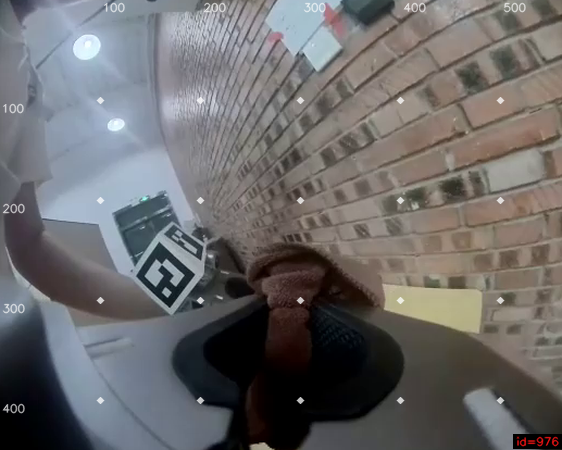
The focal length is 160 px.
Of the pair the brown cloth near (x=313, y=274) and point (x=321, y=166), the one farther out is point (x=321, y=166).
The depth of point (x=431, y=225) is 28cm.
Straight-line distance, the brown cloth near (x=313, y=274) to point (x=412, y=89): 37cm.
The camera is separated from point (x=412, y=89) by 19cm.
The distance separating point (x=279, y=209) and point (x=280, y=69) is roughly 54cm.
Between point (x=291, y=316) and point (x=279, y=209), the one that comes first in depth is point (x=291, y=316).
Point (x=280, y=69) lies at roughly 38cm from the camera.
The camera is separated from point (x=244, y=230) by 134cm.
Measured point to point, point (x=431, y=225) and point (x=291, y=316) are 38cm apart.
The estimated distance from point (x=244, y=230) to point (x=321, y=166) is 100cm.
